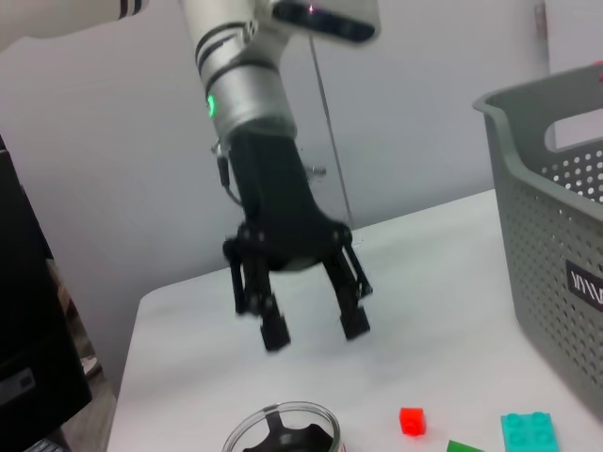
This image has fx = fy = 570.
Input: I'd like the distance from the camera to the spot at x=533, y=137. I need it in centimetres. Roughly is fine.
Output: 48 centimetres
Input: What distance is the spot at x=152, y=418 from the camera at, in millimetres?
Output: 499 millimetres
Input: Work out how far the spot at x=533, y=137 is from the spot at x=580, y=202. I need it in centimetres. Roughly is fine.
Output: 18 centimetres
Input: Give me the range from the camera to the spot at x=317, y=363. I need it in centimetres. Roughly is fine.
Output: 51 centimetres
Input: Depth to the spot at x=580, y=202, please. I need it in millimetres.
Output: 313 millimetres
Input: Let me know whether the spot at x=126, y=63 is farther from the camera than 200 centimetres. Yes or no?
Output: no
